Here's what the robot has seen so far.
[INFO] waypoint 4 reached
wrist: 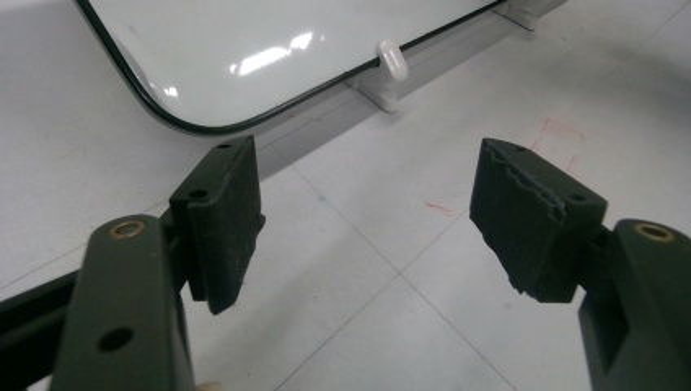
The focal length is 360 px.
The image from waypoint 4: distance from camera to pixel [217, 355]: 13cm.
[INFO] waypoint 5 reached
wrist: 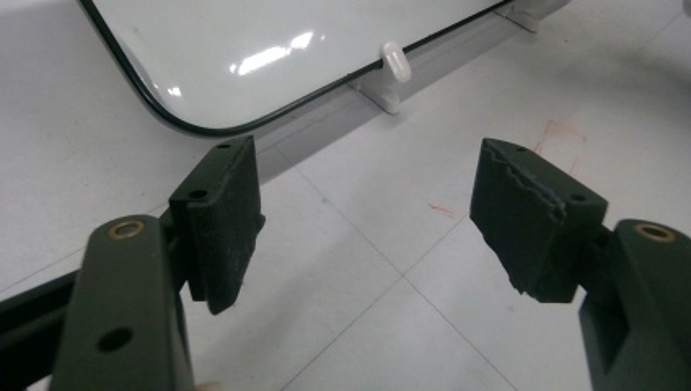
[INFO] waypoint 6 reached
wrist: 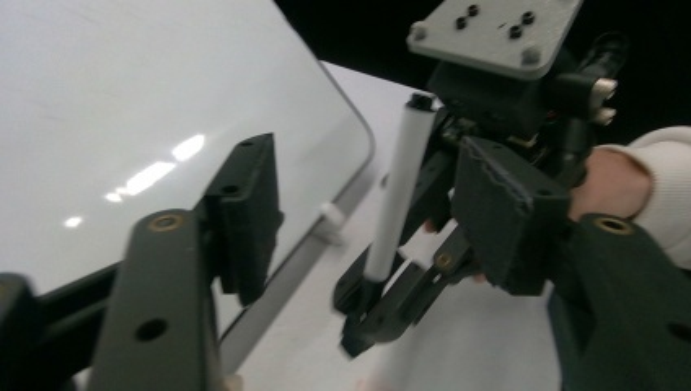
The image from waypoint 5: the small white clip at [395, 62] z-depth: 18cm.
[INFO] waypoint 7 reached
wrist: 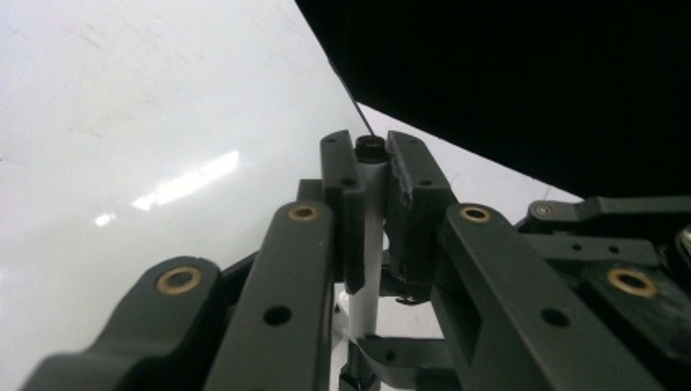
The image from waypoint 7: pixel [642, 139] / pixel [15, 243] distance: 60cm.
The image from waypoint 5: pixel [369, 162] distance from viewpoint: 19cm.
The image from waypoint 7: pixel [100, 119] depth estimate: 16cm.
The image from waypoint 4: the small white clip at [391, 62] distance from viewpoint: 18cm.
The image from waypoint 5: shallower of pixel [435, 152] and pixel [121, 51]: Pixel [121, 51].
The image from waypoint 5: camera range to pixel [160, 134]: 18cm.
